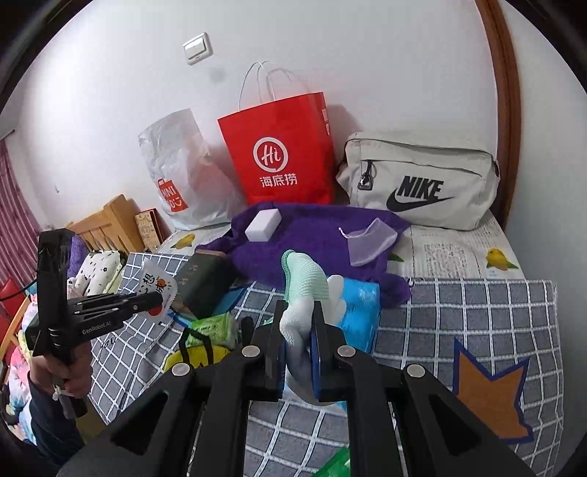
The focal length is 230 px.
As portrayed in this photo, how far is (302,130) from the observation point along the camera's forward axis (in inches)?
16.26

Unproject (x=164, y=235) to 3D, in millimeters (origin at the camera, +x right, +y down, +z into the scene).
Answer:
(-632, -68, 931)

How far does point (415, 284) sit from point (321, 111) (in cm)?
39.7

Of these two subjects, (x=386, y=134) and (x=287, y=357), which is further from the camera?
(x=386, y=134)

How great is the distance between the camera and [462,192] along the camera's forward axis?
0.344 m

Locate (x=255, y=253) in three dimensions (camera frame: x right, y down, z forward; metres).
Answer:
(-0.085, 0.008, 0.447)

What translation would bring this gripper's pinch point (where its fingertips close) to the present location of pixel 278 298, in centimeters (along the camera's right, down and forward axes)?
(-3.2, 4.1, 22.3)

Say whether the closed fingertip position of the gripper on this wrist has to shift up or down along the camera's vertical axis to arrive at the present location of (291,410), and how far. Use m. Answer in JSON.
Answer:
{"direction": "down", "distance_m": 0.146}

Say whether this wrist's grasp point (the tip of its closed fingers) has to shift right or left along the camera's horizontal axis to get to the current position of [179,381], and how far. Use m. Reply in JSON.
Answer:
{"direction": "left", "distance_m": 0.038}

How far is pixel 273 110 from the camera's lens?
40.0cm

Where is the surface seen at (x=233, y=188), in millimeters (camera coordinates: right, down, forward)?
(-174, -166, 577)

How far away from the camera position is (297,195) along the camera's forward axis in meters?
0.517

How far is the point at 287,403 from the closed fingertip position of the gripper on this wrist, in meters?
0.167

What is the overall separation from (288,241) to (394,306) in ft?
0.816

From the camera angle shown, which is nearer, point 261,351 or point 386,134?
point 261,351

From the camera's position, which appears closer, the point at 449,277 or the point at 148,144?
the point at 449,277

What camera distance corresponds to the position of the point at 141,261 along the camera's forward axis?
523 millimetres

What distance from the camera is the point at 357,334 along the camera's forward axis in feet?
0.710

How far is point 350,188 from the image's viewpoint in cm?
47.7

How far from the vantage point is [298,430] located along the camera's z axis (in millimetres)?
190

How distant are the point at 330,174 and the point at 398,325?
359mm

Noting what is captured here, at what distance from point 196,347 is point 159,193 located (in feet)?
1.579

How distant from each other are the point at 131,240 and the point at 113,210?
0.580 feet

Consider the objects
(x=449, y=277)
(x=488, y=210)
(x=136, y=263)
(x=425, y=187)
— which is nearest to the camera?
(x=449, y=277)

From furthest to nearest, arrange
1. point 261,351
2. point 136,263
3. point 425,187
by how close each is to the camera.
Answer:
point 136,263 → point 425,187 → point 261,351

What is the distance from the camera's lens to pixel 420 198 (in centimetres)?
38.0

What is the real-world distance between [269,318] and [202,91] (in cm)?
64.2
